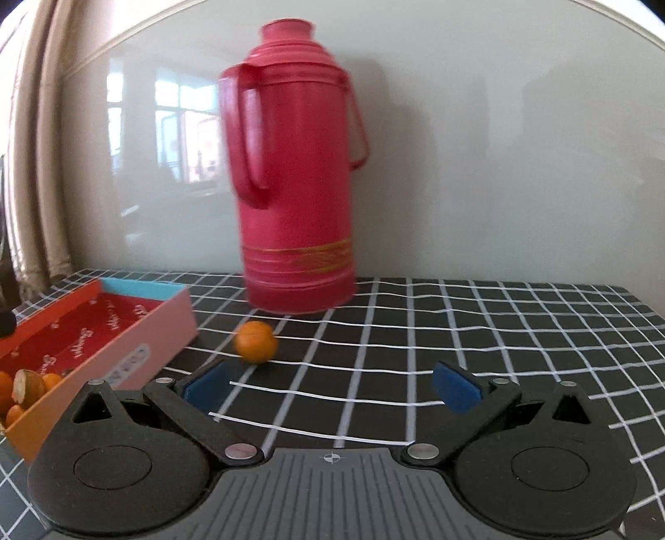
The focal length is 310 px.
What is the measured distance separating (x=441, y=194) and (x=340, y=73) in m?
0.221

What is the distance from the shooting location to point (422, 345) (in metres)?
0.284

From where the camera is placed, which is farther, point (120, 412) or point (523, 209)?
point (523, 209)

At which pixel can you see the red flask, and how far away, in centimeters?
(295, 174), 30.5 centimeters

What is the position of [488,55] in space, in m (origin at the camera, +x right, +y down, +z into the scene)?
(0.235, -0.341, 0.319)

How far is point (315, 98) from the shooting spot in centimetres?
28.0

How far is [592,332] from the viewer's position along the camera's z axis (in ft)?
0.861

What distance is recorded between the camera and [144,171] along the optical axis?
0.499 metres

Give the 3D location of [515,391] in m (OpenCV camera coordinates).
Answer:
(0.055, 0.031, 0.075)

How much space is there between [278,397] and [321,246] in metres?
0.175

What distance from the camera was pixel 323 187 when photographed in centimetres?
32.2

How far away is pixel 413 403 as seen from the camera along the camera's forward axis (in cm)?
21.4

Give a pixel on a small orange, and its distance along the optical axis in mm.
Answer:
(254,342), 254 mm

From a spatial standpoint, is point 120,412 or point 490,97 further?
point 490,97

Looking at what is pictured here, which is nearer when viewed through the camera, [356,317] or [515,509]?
[515,509]

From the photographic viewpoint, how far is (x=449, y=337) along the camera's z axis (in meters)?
0.293

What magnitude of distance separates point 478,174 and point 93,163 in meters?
0.774

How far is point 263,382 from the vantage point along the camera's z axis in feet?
0.805

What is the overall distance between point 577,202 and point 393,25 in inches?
15.45
